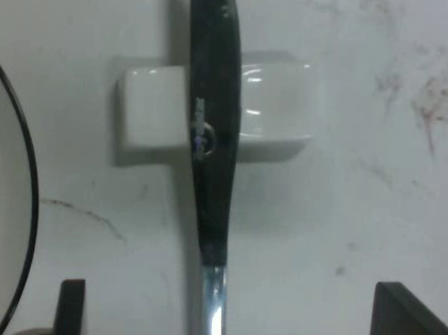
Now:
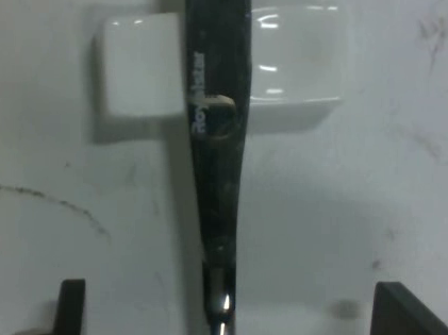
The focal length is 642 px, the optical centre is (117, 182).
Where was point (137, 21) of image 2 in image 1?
[152, 71]
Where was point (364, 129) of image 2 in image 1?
[331, 161]
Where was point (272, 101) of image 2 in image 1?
[257, 137]
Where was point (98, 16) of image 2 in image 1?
[121, 66]
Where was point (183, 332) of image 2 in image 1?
[183, 321]
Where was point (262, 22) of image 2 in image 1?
[248, 77]
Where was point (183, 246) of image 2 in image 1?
[184, 251]
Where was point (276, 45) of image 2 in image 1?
[260, 94]
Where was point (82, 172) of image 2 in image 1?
[104, 190]
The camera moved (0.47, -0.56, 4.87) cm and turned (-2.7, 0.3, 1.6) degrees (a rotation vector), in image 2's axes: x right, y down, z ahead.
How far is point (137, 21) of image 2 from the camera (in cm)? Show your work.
Same point in image 1: (152, 71)
Lens distortion: small
Without the rotation = (152, 71) rotated by (2.7, -0.3, -1.6) degrees = (145, 39)
Shift in y = 39 - 21 = 18 px
Pixels from centre = 39 - 182 = -143 px
Depth = (focal length * move down - pixels from centre * move ahead) / shift = (642 * (-0.56) - (-143) * 4.87) / 18 = (-359.52 - (-696.41)) / 18 = 336.89 / 18 = 18.7 cm
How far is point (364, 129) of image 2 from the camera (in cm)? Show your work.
Same point in image 1: (331, 161)
Lens distortion: small
Without the rotation = (331, 161) rotated by (2.7, -0.3, -1.6) degrees = (327, 125)
Shift in x = 327 - 364 = -37 px
Pixels from centre = 327 - 117 = 210 px
Depth = (focal length * move right - pixels from centre * move ahead) / shift = (642 * 0.47 - 210 * 4.87) / (-37) = (301.74 - 1022.7) / (-37) = -720.96 / (-37) = 19.5 cm
